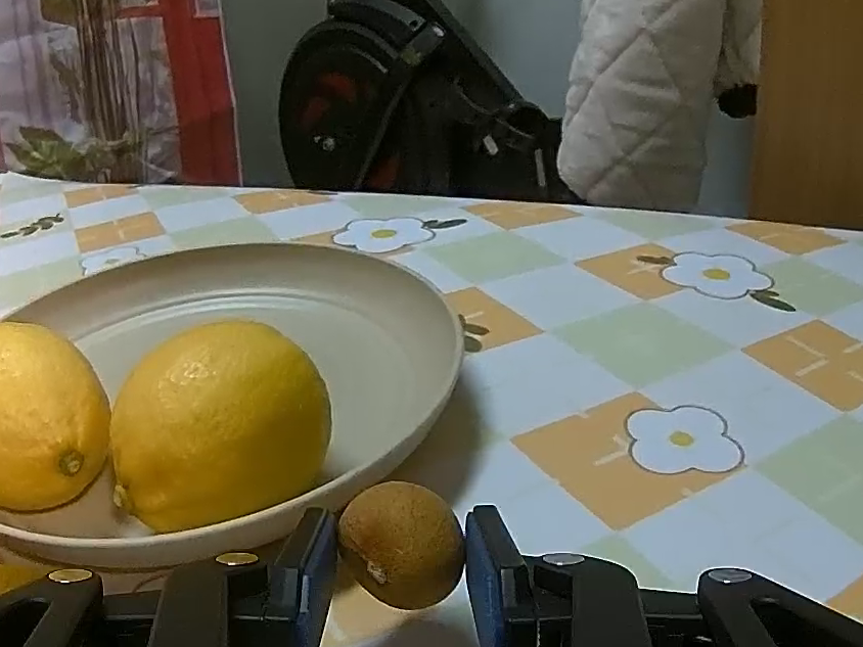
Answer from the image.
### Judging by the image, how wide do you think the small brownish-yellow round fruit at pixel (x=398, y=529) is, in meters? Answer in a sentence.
Side to side, the width of the small brownish-yellow round fruit at pixel (x=398, y=529) is about 0.025 meters.

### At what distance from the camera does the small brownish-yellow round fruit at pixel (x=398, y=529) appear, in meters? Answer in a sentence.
From the viewpoint of this photo, the small brownish-yellow round fruit at pixel (x=398, y=529) is 0.133 meters away.

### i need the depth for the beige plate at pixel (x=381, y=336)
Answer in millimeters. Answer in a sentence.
Seen from the camera, the beige plate at pixel (x=381, y=336) lies at a depth of 295 millimeters.

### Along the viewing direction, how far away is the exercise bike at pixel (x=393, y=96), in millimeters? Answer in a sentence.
In this image, the depth of the exercise bike at pixel (x=393, y=96) is roughly 1225 millimeters.

